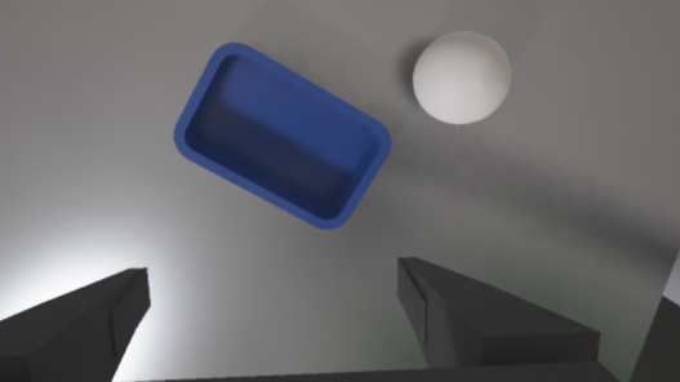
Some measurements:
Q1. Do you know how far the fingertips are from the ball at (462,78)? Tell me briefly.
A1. Around 152 mm, I'd say.

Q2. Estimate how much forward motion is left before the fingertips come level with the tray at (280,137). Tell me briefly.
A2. 130 mm from the fingertips.

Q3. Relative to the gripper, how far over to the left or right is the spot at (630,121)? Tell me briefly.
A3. Probably 249 mm to the right.

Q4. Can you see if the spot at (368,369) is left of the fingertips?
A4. no

